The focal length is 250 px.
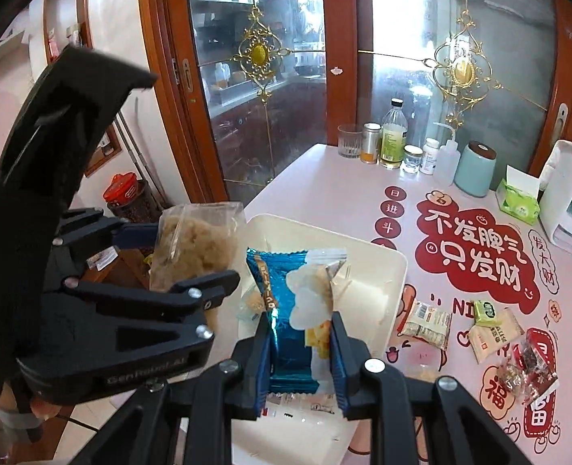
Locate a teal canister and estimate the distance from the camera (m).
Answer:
(475, 168), 0.489 m

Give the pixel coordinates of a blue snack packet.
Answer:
(286, 299)

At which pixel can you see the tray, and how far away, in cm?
(379, 267), 33.7 cm

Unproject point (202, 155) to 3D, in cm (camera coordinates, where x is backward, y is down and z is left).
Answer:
(-112.9, -38.2, 40.9)

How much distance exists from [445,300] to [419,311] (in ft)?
0.223

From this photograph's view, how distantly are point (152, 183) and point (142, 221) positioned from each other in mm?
270

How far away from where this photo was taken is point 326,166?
0.664m

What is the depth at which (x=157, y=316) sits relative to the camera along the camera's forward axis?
0.325 feet

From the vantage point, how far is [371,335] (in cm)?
31.0

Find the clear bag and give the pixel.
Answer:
(198, 246)

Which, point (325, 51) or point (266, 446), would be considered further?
point (325, 51)

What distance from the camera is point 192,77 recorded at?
0.837 m

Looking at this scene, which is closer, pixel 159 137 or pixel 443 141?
pixel 443 141

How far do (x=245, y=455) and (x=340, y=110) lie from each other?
81.3 cm

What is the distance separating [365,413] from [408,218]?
1.621ft

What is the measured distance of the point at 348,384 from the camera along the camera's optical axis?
0.067 meters

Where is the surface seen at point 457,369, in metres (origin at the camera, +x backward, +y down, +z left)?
(-0.248, 0.190, -0.243)

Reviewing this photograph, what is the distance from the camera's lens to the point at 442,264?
388 millimetres

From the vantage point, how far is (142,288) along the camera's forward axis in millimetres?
1213

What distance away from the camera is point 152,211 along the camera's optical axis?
120.7 centimetres

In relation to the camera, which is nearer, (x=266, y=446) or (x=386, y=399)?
(x=386, y=399)

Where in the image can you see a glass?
[348, 140]
